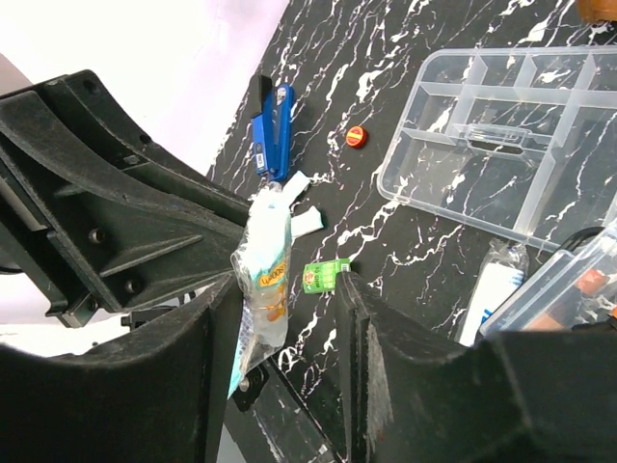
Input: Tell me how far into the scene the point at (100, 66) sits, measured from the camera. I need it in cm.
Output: 55 cm
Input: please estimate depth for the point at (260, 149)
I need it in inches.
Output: 21 in
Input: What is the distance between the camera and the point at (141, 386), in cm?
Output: 5 cm
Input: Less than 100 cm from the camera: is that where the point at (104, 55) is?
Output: yes
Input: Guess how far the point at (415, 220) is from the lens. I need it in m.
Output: 0.39 m
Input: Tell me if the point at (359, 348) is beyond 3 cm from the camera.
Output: yes
